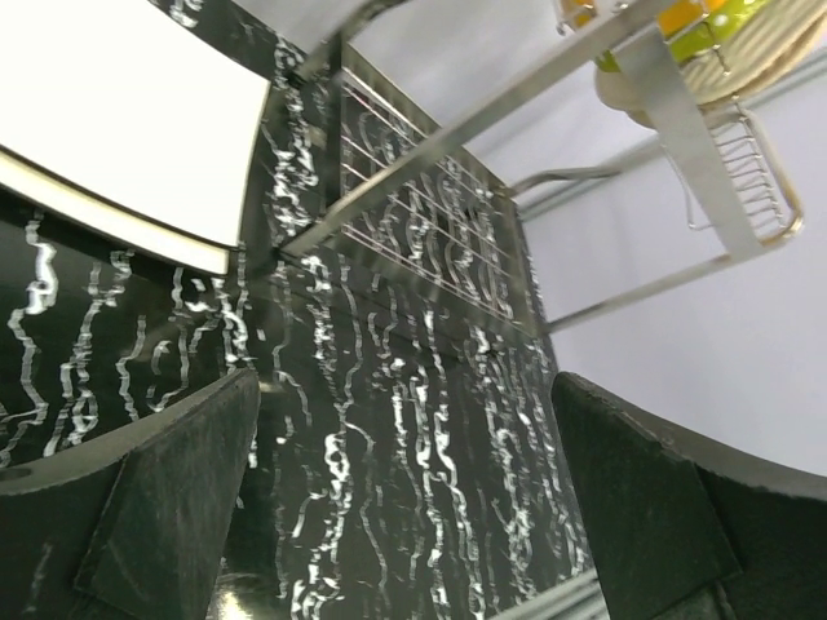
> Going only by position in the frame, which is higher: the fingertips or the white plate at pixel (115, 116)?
the white plate at pixel (115, 116)
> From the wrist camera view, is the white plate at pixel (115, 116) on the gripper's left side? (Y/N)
Y
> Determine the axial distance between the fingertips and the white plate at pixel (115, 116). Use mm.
278 mm
